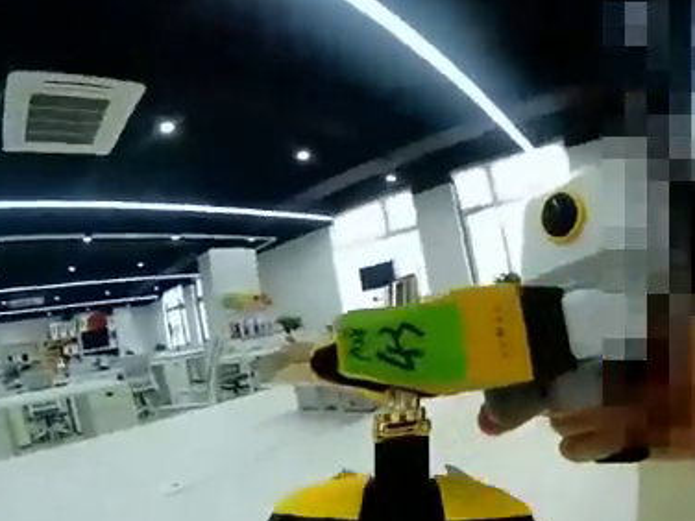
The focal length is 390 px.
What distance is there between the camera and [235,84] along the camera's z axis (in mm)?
2893

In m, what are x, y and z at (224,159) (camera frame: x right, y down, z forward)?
(-1.368, -1.108, 4.061)

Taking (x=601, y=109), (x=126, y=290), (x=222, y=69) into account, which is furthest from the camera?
(x=126, y=290)

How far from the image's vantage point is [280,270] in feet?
22.201

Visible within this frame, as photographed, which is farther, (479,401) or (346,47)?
(346,47)

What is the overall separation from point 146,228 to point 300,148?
9.115 ft

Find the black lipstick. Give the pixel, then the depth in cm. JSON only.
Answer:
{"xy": [402, 473], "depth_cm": 9.1}

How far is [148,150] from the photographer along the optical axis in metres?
3.421

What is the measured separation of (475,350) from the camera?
9.8cm

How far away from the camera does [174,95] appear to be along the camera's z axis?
277.8 cm

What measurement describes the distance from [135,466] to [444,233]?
15.870 ft

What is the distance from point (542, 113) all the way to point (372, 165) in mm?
2181

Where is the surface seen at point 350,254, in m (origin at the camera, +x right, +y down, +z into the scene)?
(0.041, -0.099, 6.023)

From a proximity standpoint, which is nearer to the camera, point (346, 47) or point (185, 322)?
point (346, 47)

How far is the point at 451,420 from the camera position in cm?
63.1

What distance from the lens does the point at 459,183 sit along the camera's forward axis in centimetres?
503.0

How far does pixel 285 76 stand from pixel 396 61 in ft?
3.040

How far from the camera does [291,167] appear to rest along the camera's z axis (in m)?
4.617
